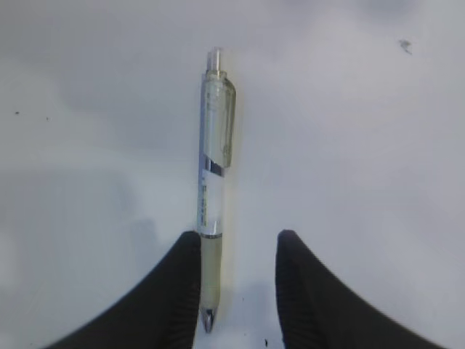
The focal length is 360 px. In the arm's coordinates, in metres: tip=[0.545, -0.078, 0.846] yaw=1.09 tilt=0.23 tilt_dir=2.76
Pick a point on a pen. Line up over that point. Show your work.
Pen: at (212, 190)
Going straight down, the gripper lands at: (240, 204)
Gap right in the image ≈ -0.014 m
Gap up in the image ≈ 0.010 m
Image right, in the arm's axes = (cos(yaw), sin(yaw)) = (cos(1.09), sin(1.09)) = (0.462, 0.887)
Image up, in the arm's axes = (-sin(yaw), cos(yaw)) = (-0.887, 0.462)
Move = gap right × image right + gap up × image up = -0.014 × (0.462, 0.887) + 0.010 × (-0.887, 0.462) = (-0.015, -0.008) m
Goal = tip + move = (0.545, -0.078) + (-0.015, -0.008) = (0.530, -0.086) m
Distance to move = √((-0.015)² + (-0.008)²) = 0.017 m
Lined up before the move (within 0.02 m)? 0.017 < 0.02, so yes
